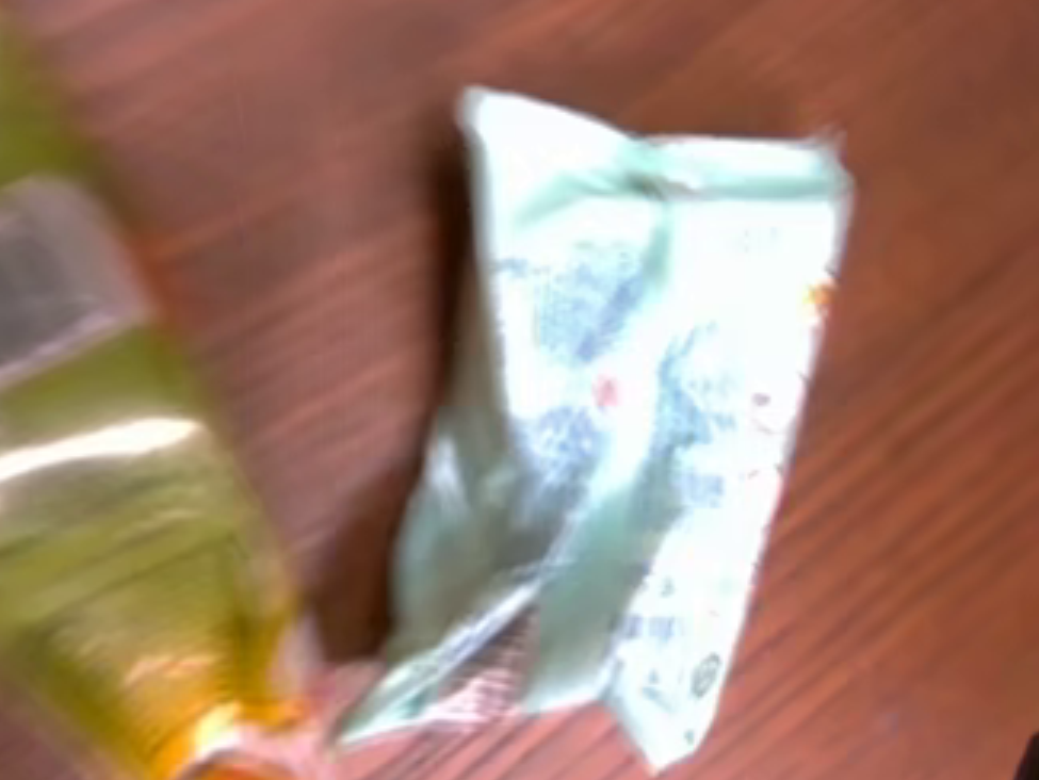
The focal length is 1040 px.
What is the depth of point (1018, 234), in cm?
23.1
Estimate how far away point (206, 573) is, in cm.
14.4
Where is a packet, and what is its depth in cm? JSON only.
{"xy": [653, 241], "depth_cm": 16.9}
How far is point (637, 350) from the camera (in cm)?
17.7
